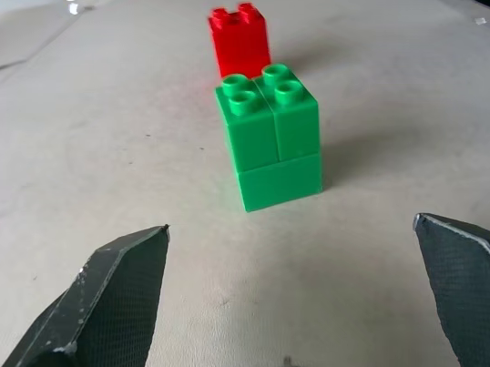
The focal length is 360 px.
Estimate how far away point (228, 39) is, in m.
0.205
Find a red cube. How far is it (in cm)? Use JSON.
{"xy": [239, 40], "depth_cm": 20.6}
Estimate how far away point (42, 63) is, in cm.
32.0
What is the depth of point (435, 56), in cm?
21.5
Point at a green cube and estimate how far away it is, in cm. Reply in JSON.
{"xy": [272, 140], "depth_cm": 13.5}
